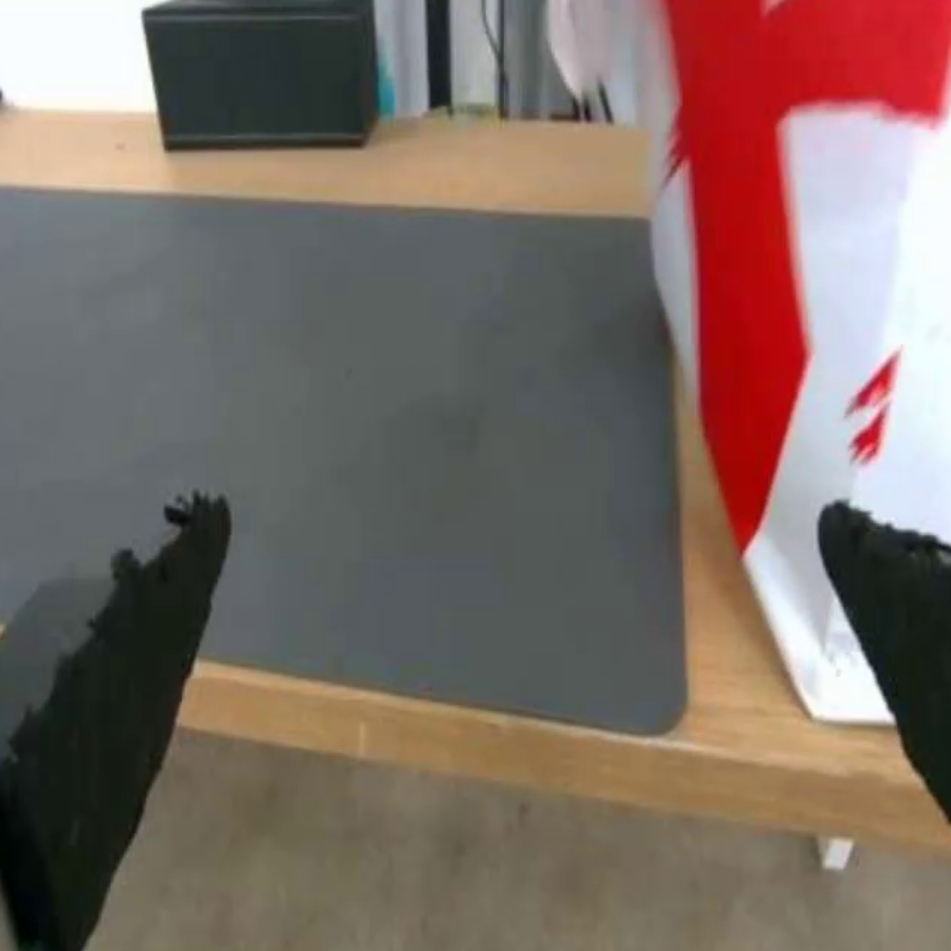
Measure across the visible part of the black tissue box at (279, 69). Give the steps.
Actual size ≈ 21.7 cm
Edge pixels: (153, 75), (376, 66)
Apparent size = √((376 − 153)² + (75 − 66)²) = 223 px
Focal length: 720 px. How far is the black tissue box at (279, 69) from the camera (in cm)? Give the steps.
Distance from the camera = focal length × actual size ÷ apparent size = 720 × 21.7 ÷ 223 = 70.1 cm
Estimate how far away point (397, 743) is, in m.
0.261
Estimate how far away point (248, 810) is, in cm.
113.7
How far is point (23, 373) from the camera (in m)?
0.403
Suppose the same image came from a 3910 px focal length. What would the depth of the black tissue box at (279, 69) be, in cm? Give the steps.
Distance from the camera = focal length × actual size ÷ apparent size = 3910 × 21.7 ÷ 223 = 380.5 cm
